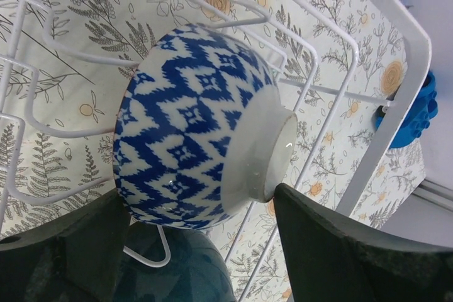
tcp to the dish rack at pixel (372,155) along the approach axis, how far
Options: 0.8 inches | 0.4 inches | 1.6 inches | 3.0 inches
0.8 inches
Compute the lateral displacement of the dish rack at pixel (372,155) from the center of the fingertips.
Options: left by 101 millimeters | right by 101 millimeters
right by 101 millimeters
